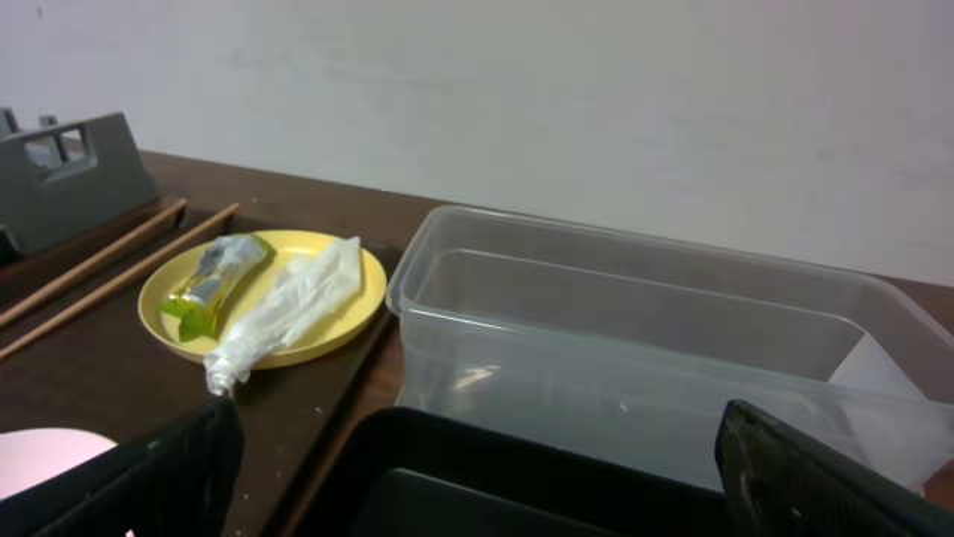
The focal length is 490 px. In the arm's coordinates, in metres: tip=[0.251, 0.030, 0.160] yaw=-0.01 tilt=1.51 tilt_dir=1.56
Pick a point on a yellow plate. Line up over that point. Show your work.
Yellow plate: at (292, 243)
Where the gripper would land: below the picture
Gap right in the picture ≈ -0.168 m
Gap up in the picture ≈ 0.348 m
Picture right, in the arm's axes = (cos(yaw), sin(yaw)) = (cos(-0.01), sin(-0.01)) = (1.000, -0.010)
Picture up, in the arm's axes = (-sin(yaw), cos(yaw)) = (0.010, 1.000)
Move = gap right * picture right + gap up * picture up = -0.168 * (1.000, -0.010) + 0.348 * (0.010, 1.000) = (-0.165, 0.350) m
Goal = tip + move = (0.251, 0.030) + (-0.165, 0.350) = (0.086, 0.380) m
Length of the move = sqrt((-0.165)^2 + 0.350^2) = 0.387 m
Lined up before the move (within 0.02 m)? 0.387 >= 0.02, so no
